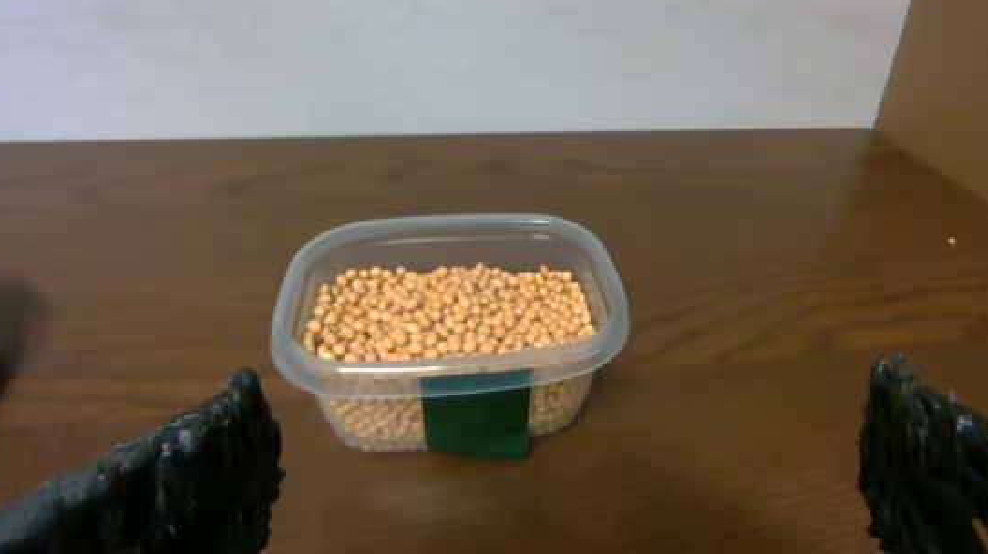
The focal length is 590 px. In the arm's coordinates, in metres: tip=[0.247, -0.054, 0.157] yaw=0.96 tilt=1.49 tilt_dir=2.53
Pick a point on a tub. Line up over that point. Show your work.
Tub: pixel (582, 327)
Spot straight below the gripper: below the picture
Gap right in the picture ≈ 0.013 m
Gap up in the picture ≈ 0.148 m
Picture right, in the arm's axes = (cos(yaw), sin(yaw)) = (cos(0.96), sin(0.96)) = (0.574, 0.819)
Picture up, in the arm's axes = (-sin(yaw), cos(yaw)) = (-0.819, 0.574)
Move = gap right · picture right + gap up · picture up = 0.013 · (0.574, 0.819) + 0.148 · (-0.819, 0.574) = (-0.114, 0.096) m
Goal = tip + move = (0.247, -0.054) + (-0.114, 0.096) = (0.133, 0.042) m
Length of the move = √((-0.114)² + 0.096²) = 0.149 m
Lined up before moving (within 0.02 m)? 0.149 ≥ 0.02, so no
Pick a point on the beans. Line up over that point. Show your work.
Beans: pixel (445, 308)
Spot straight below the gripper: below the picture
Gap right in the picture ≈ -0.051 m
Gap up in the picture ≈ 0.160 m
Picture right, in the arm's axes = (cos(yaw), sin(yaw)) = (cos(0.96), sin(0.96)) = (0.574, 0.819)
Picture up, in the arm's axes = (-sin(yaw), cos(yaw)) = (-0.819, 0.574)
Move = gap right · picture right + gap up · picture up = -0.051 · (0.574, 0.819) + 0.160 · (-0.819, 0.574) = (-0.160, 0.050) m
Goal = tip + move = (0.247, -0.054) + (-0.160, 0.050) = (0.087, -0.004) m
Length of the move = √((-0.160)² + 0.050²) = 0.168 m
Lined up before moving (within 0.02 m)? 0.168 ≥ 0.02, so no
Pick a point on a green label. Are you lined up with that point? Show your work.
Green label: pixel (476, 412)
Spot straight below the gripper: below the picture
Gap right in the picture ≈ -0.032 m
Gap up in the picture ≈ 0.117 m
Picture right, in the arm's axes = (cos(yaw), sin(yaw)) = (cos(0.96), sin(0.96)) = (0.574, 0.819)
Picture up, in the arm's axes = (-sin(yaw), cos(yaw)) = (-0.819, 0.574)
Move = gap right · picture right + gap up · picture up = -0.032 · (0.574, 0.819) + 0.117 · (-0.819, 0.574) = (-0.114, 0.041) m
Goal = tip + move = (0.247, -0.054) + (-0.114, 0.041) = (0.133, -0.013) m
Length of the move = √((-0.114)² + 0.041²) = 0.121 m
Lined up (within 0.02 m)? 0.121 ≥ 0.02, so no
